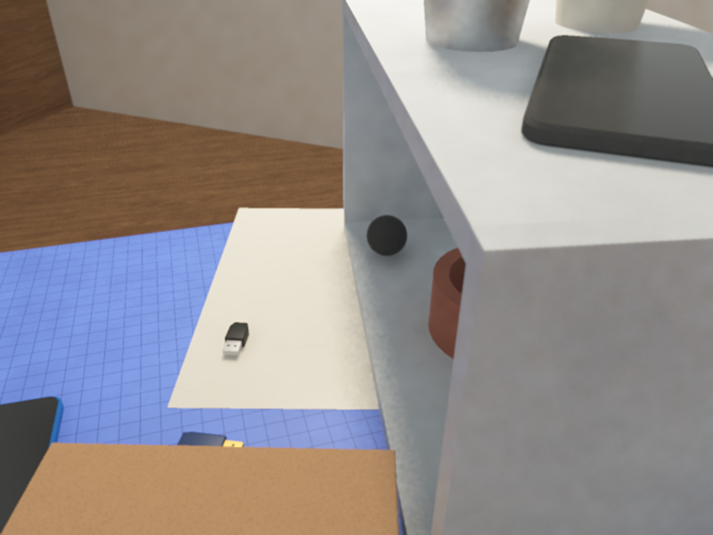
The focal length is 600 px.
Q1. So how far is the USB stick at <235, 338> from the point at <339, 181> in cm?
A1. Roughly 229.4 cm.

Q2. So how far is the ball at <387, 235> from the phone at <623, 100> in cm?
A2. Roughly 29.9 cm.

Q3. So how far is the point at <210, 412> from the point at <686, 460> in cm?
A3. Roughly 29.2 cm.

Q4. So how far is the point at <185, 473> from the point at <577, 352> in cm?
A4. Roughly 19.8 cm.

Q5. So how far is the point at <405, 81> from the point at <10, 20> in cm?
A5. Roughly 350.8 cm.

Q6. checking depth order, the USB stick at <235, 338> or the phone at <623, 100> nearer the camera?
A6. The phone.

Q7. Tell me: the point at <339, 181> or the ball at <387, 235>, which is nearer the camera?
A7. The ball at <387, 235>.

